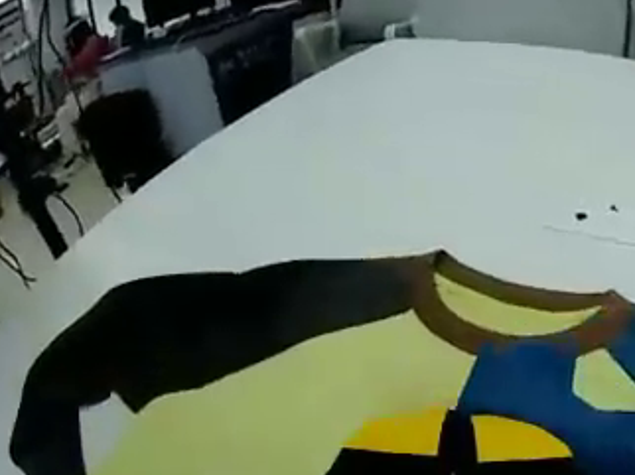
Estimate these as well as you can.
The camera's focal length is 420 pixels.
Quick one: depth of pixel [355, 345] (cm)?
approx. 23.7 cm
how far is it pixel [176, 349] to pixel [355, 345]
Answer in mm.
approx. 120 mm
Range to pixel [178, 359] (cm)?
approx. 25.5 cm
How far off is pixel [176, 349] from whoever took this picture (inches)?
approx. 10.2 in
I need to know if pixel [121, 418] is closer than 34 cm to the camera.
yes
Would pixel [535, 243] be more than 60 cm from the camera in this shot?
no
